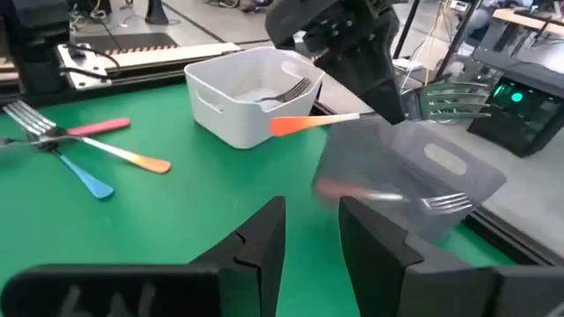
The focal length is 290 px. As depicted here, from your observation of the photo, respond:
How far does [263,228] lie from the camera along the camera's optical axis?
77mm

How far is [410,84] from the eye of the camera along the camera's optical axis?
2700mm

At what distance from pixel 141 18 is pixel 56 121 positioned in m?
3.671

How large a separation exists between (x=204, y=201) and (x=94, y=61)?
0.391 metres

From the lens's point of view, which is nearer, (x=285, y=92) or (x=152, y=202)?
(x=152, y=202)

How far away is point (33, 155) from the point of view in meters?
0.350

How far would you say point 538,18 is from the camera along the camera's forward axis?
2018 mm

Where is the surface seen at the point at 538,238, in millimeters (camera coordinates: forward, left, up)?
(1529, -1347, -421)

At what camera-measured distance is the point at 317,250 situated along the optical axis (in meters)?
0.305

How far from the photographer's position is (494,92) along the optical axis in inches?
86.79

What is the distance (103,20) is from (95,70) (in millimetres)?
3402

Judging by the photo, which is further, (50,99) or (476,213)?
(50,99)

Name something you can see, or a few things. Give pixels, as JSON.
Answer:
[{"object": "pink-red fork", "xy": [397, 195]}]

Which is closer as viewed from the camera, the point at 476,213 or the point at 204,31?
the point at 476,213

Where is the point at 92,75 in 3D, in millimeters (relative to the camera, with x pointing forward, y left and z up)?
(471, 325, 141)

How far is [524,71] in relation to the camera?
6.824 ft

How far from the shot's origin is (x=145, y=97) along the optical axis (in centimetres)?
49.4

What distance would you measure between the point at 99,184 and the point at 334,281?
0.280m
